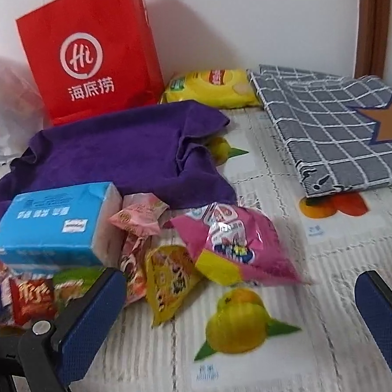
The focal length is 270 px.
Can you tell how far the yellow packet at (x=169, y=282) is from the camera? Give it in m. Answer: about 0.20 m
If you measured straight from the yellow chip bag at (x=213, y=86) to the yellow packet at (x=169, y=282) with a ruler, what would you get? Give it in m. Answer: about 0.37 m
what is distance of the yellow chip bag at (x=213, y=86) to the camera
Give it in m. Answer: about 0.46 m
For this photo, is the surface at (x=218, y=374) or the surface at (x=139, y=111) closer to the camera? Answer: the surface at (x=218, y=374)
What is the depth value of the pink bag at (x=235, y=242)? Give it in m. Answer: about 0.19 m
